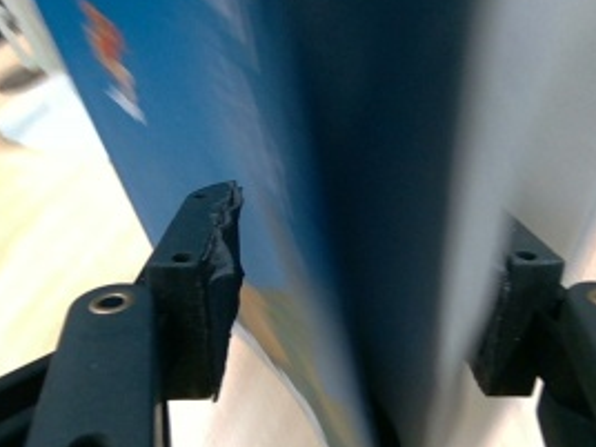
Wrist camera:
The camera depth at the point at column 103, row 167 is 327 millimetres.
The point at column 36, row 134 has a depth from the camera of 367 millimetres.
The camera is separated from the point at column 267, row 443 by 187 millimetres.
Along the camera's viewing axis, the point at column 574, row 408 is 70 millimetres out.
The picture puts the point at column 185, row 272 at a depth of 79 millimetres.
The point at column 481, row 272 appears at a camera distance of 81 millimetres.
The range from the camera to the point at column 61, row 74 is 425 millimetres.
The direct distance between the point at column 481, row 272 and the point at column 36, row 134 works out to 373 millimetres.
